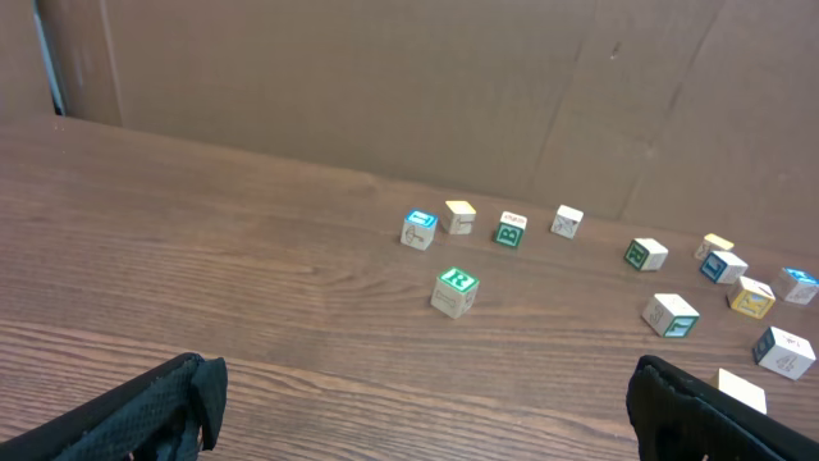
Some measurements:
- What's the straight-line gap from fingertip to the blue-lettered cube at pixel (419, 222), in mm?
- About 357 mm from the blue-lettered cube at pixel (419, 222).
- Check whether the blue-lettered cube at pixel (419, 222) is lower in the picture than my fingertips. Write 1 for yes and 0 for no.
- 0.
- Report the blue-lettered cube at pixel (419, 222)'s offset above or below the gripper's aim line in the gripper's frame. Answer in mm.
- For the arm to point straight at the blue-lettered cube at pixel (419, 222), its up/down shift in gripper coordinates is 116 mm down.
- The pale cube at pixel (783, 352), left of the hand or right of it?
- Right, I think.
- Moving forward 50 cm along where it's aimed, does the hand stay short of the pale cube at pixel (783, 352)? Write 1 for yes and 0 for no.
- 0
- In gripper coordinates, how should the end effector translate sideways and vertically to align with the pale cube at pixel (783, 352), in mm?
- In the end effector's frame, pointing the fingers straight at the pale cube at pixel (783, 352) calls for a shift of 337 mm right and 189 mm down.
